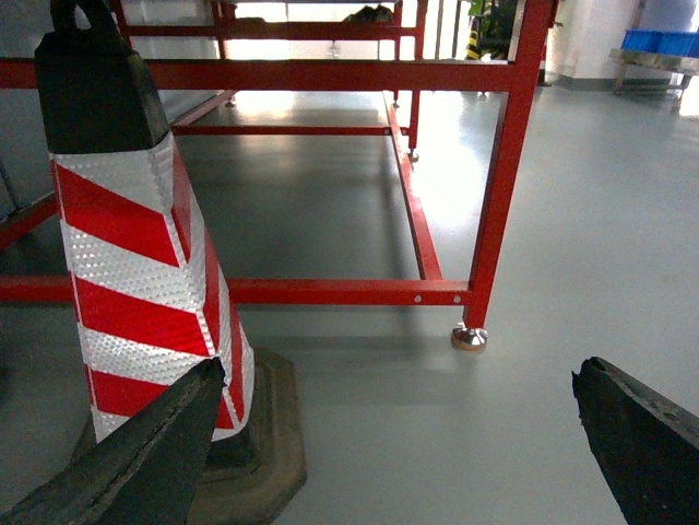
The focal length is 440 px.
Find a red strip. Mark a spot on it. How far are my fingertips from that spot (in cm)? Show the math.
Where the fingertips would meet: at (397, 371), depth ~ 10.1 cm
Red strip: at (93, 208), depth ~ 47.4 cm
Forward = object depth - fingertip depth = 47.4 - 10.1 = 37.3 cm
Right of the fingertips ~ -29.7 cm
Down from the fingertips ~ -9.2 cm
Total distance = sqrt(forward**2 + right**2 + down**2) = sqrt(37.3**2 + (-29.7)**2 + (-9.2)**2) = 48.6 cm
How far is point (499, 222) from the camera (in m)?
0.802
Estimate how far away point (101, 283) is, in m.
0.507
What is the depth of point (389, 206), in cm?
164.1
